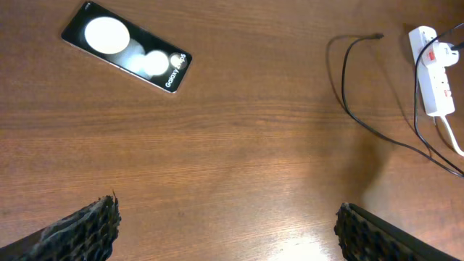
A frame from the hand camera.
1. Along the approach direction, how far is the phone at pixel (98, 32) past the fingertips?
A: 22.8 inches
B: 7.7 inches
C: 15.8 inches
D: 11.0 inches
D
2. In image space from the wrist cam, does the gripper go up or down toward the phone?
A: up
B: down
A
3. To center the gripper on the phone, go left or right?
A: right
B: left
B
